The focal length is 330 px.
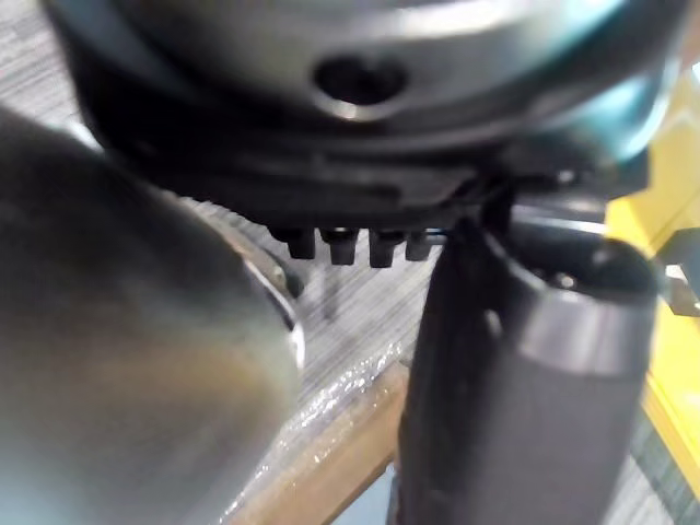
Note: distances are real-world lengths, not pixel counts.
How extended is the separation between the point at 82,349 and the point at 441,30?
8.1 cm

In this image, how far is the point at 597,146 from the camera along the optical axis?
41 millimetres

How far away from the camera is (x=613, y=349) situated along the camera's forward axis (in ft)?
0.127

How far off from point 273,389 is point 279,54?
2.75 inches

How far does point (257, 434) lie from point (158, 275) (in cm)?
4.5

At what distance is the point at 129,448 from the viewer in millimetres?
69

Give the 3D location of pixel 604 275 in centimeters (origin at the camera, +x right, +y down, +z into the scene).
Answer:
(2.9, -0.1, 4.0)

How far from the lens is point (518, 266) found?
0.042m

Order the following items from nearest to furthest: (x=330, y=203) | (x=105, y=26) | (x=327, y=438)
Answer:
(x=105, y=26)
(x=330, y=203)
(x=327, y=438)

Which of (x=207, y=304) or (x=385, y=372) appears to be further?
(x=385, y=372)

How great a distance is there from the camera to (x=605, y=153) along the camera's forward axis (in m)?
0.042

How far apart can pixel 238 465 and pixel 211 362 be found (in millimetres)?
26

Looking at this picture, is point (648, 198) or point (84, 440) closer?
point (84, 440)

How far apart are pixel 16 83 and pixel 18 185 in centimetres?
72.5

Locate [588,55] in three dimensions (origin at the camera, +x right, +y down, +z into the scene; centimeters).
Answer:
(2.5, -2.5, 3.6)

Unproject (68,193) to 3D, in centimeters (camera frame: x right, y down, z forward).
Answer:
(-6.4, -1.9, 7.0)

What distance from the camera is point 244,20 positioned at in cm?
3.6

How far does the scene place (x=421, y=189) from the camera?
52 millimetres

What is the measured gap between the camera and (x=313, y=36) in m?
0.037

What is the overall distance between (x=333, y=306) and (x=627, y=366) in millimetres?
545

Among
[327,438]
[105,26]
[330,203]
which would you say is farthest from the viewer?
[327,438]

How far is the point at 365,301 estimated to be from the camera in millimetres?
584

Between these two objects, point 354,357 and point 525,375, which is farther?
point 354,357
